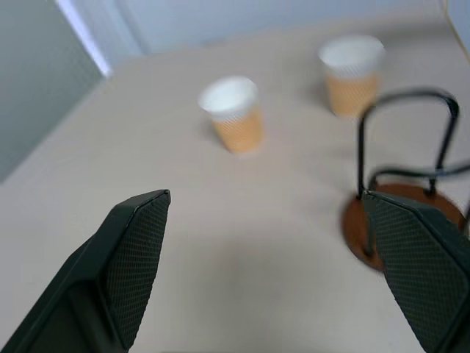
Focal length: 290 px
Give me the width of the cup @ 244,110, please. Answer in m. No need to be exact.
0.07 meters

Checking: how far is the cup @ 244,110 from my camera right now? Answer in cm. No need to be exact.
36 centimeters

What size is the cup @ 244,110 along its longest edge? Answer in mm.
104 millimeters

